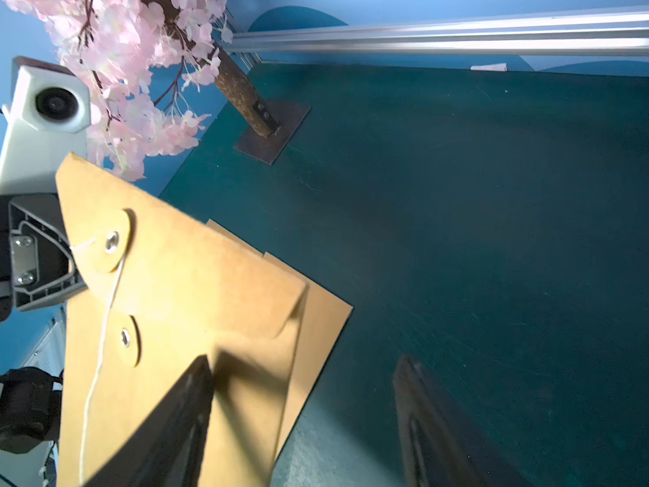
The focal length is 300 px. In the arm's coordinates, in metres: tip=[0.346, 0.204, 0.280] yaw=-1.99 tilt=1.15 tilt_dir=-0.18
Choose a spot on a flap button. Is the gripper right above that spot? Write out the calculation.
Flap button: pixel (111, 243)
Going straight down, the gripper lands at: (300, 375)
Error right in the picture ~ -0.074 m
Error up in the picture ~ 0.047 m
Picture right, in the arm's axes = (cos(yaw), sin(yaw)) = (cos(-1.99), sin(-1.99)) = (-0.407, -0.913)
Picture up, in the arm's axes = (-sin(yaw), cos(yaw)) = (0.913, -0.407)
Move = error right * picture right + error up * picture up = -0.074 * (-0.407, -0.913) + 0.047 * (0.913, -0.407) = (0.073, 0.048) m
New position = tip + move = (0.346, 0.204) + (0.073, 0.048) = (0.419, 0.252) m
Length of the move = sqrt(0.073**2 + 0.048**2) = 0.087 m
Lined up (within 0.02 m)? 0.087 >= 0.02, so no
